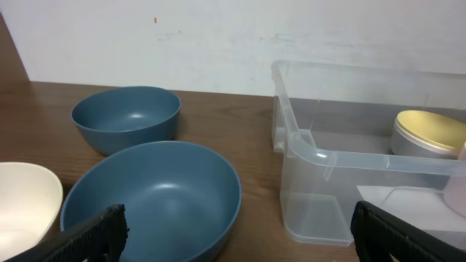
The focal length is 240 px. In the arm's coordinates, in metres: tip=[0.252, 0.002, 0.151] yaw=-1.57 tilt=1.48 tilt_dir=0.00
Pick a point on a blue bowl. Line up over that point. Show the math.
Blue bowl: at (125, 116)
Where the gripper would land: below the image
Offset right in the image ≈ -0.204 m
Offset up in the image ≈ 0.343 m
Image right, in the arm's axes = (cos(yaw), sin(yaw)) = (cos(-1.57), sin(-1.57)) = (0.001, -1.000)
Image up, in the arm's axes = (-sin(yaw), cos(yaw)) = (1.000, 0.001)
Move = offset right * image right + offset up * image up = -0.204 * (0.001, -1.000) + 0.343 * (1.000, 0.001) = (0.343, 0.204) m
Goal = tip + move = (0.252, 0.002) + (0.343, 0.204) = (0.595, 0.206) m
Length of the move = sqrt(0.343^2 + 0.204^2) = 0.399 m
Lined up already (within 0.02 m)? 0.399 >= 0.02, so no
